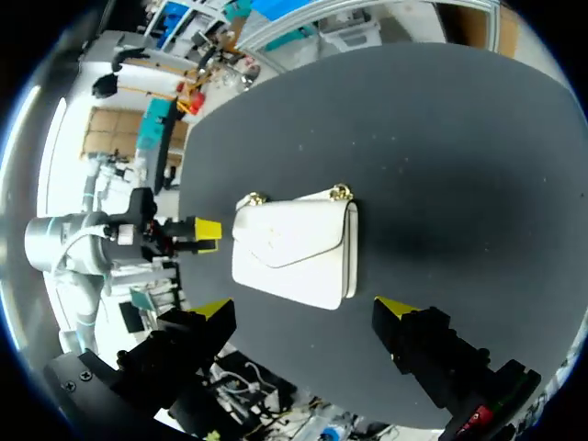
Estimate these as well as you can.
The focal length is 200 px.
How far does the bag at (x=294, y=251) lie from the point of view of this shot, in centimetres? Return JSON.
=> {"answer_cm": 24.6}
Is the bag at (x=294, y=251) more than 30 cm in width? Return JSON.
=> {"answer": false}
